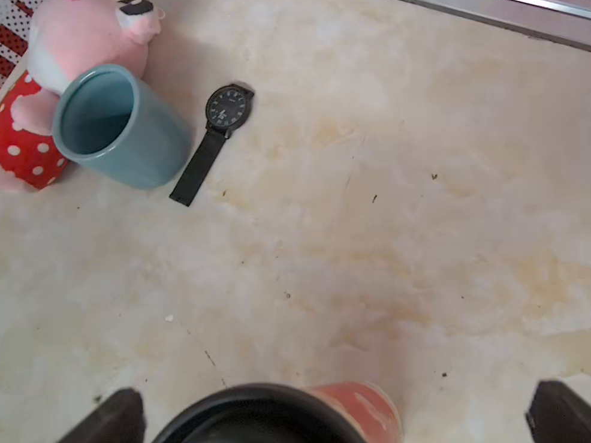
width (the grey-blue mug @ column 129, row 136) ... 0.071 m
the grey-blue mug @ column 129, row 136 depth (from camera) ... 0.294 m
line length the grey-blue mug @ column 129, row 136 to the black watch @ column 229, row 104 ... 0.094 m
